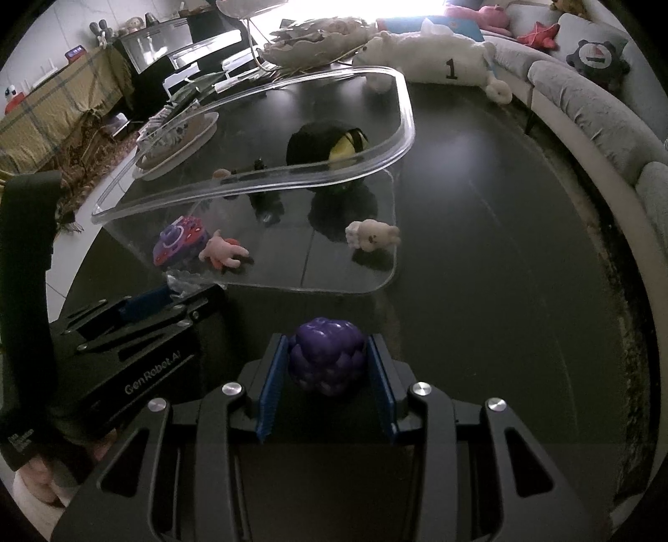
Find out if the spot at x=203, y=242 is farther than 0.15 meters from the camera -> Yep
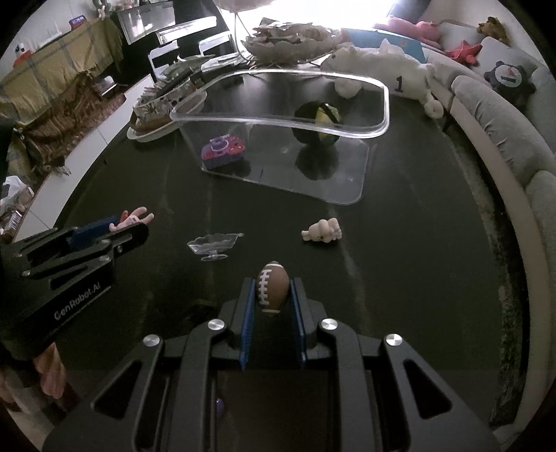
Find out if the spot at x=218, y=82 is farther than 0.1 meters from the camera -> Yep
